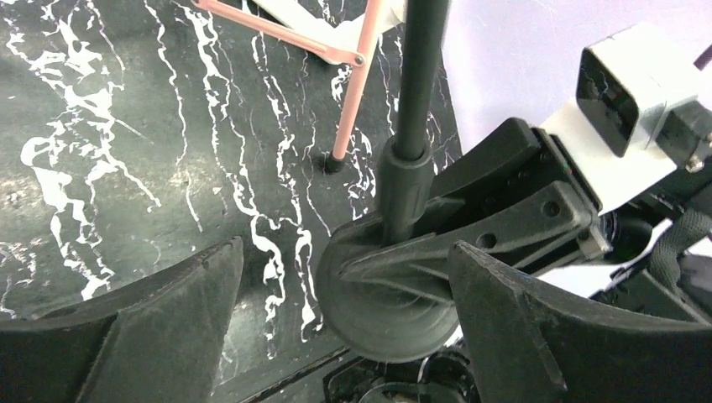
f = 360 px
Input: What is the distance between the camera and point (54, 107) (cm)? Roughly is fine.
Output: 25 centimeters.
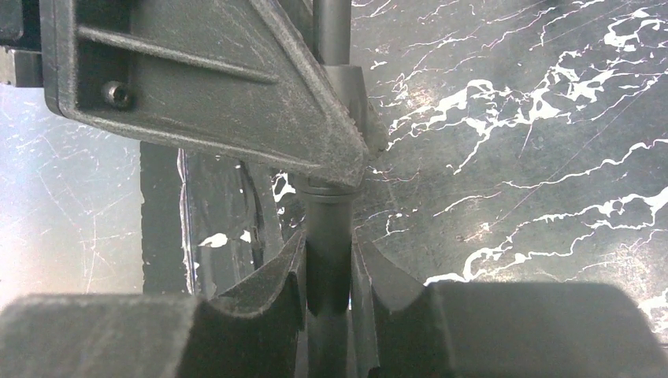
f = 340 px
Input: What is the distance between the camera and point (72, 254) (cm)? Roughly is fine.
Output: 37 centimeters.
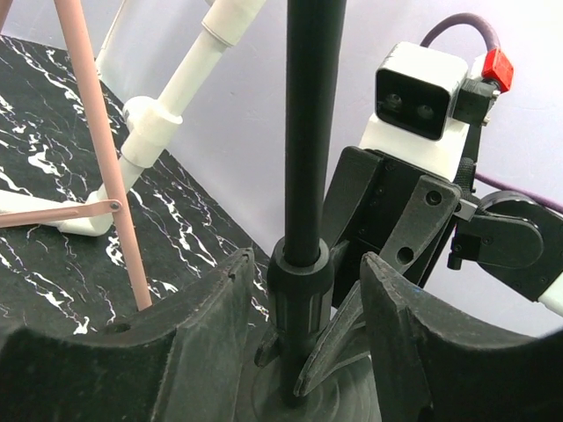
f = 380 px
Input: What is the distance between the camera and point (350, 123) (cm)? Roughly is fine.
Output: 58 centimeters.
